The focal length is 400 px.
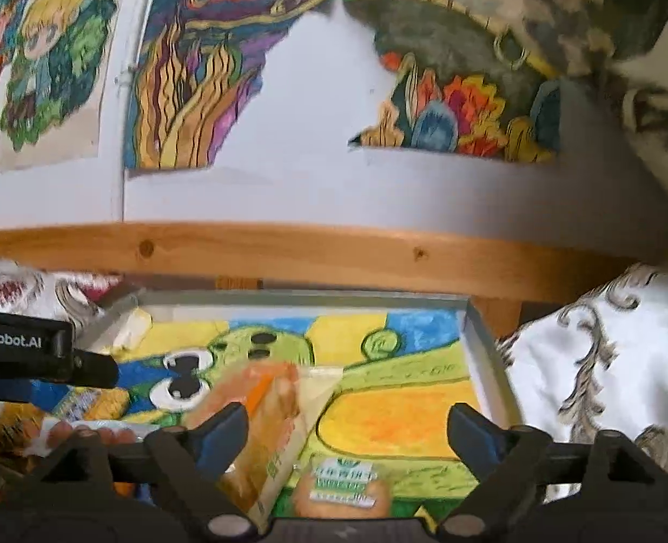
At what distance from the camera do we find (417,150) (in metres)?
0.42

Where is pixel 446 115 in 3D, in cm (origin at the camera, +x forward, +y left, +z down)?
(40.9, -12.2, -17.5)

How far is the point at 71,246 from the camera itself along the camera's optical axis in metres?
0.41

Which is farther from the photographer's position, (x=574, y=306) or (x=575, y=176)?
(x=575, y=176)

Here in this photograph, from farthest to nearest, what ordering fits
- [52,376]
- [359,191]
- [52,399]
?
[359,191]
[52,399]
[52,376]

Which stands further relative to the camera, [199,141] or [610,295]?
[199,141]

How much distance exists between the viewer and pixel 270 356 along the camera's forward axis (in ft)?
1.12

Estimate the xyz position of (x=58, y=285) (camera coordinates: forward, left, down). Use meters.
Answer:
(0.341, 0.283, 0.007)

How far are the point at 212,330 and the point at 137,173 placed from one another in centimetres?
24.2

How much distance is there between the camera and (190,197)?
1.511 feet

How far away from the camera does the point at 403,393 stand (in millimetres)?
285

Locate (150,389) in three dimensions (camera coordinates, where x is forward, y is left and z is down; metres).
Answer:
(0.299, 0.154, 0.095)

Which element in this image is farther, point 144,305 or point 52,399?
point 144,305

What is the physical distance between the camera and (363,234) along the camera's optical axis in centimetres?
37.2

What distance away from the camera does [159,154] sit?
0.46 metres

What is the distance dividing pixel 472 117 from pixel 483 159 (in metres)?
0.05

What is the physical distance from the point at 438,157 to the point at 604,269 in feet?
0.70

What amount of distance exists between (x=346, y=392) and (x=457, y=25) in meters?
0.41

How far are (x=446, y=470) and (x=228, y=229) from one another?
0.29 meters

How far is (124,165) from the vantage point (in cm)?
46.3

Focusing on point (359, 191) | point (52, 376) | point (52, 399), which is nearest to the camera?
point (52, 376)

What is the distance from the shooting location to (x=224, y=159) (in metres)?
0.45

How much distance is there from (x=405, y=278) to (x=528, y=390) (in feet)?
0.53
